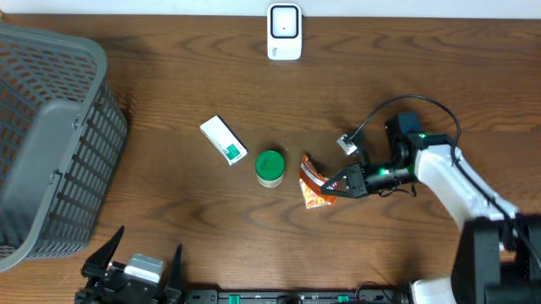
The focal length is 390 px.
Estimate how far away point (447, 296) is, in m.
0.562
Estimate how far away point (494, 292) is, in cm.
44.2
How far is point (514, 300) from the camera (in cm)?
44.2
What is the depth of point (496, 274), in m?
0.438
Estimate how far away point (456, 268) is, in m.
0.484
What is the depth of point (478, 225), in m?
0.443
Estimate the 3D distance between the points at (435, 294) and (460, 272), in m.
0.149
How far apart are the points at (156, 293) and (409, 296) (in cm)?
45.6
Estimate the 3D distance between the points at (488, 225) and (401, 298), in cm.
32.3
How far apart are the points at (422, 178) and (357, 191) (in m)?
0.134
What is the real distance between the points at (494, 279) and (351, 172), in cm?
34.2
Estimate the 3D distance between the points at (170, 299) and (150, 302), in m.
0.036
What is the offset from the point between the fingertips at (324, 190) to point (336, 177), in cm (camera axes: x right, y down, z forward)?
2.2, -2.8, -2.2
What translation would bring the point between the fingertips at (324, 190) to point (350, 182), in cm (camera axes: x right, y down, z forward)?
4.6, -1.9, -3.8
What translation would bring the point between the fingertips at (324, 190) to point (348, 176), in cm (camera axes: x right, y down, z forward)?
4.4, -3.2, -3.5
